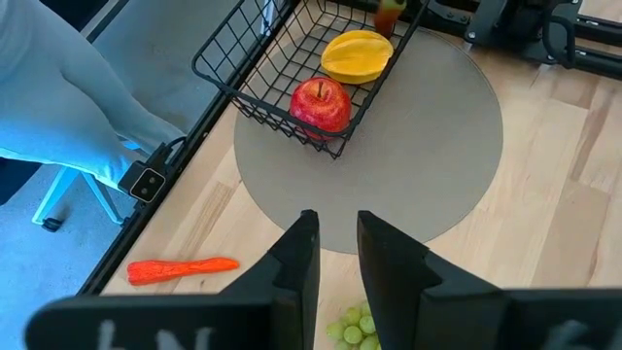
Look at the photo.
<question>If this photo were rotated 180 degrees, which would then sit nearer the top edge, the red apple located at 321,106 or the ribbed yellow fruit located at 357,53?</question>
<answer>The red apple</answer>
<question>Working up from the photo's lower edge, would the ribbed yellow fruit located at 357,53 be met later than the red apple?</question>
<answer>Yes</answer>
